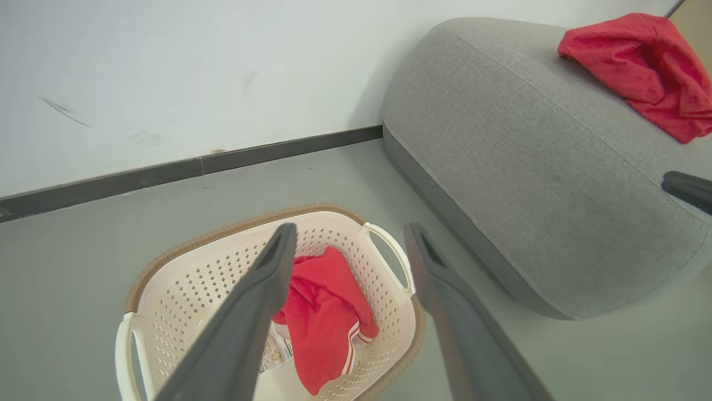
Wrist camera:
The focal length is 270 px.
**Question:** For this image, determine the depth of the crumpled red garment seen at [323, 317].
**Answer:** Roughly 34 centimetres

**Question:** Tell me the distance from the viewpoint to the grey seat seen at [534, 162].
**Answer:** Roughly 38 centimetres

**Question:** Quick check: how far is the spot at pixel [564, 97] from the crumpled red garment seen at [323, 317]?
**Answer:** Roughly 43 centimetres

